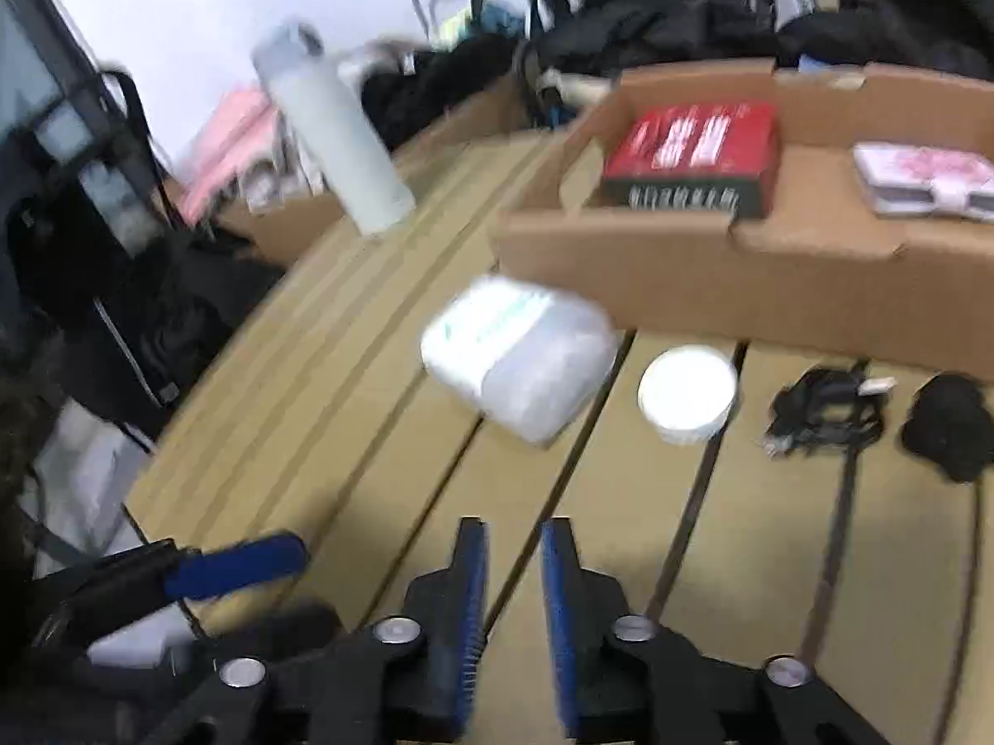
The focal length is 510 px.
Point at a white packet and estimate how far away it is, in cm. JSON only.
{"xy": [516, 353], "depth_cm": 21.8}
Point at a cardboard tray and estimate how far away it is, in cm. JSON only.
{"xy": [813, 279], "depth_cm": 17.3}
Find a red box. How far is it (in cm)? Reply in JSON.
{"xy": [693, 151], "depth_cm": 27.8}
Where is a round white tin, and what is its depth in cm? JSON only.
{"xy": [687, 391], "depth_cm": 20.3}
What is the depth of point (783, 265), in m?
0.176
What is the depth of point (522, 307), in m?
0.234
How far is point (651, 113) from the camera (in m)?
0.327
